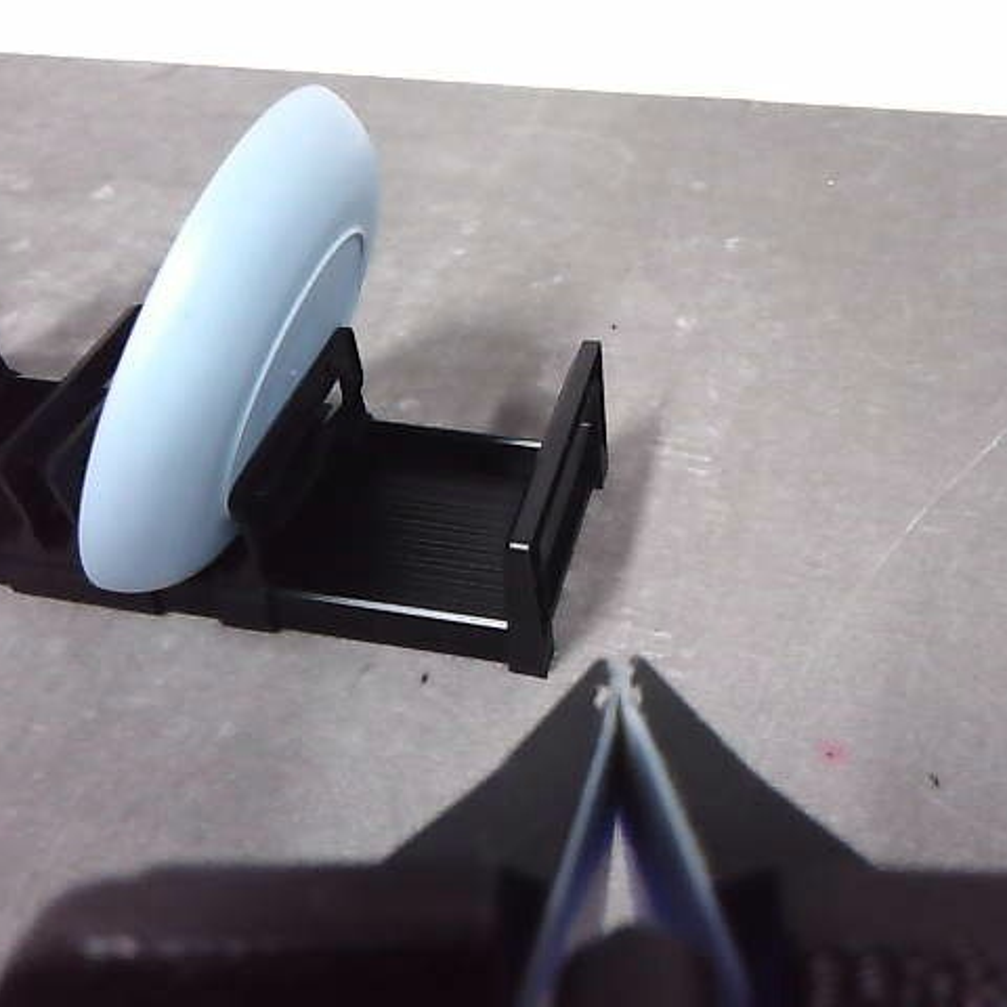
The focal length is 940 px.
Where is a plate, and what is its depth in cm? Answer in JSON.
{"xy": [261, 273], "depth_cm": 28.0}
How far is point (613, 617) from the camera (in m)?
0.396
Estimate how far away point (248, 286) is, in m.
0.277
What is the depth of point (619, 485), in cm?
44.8
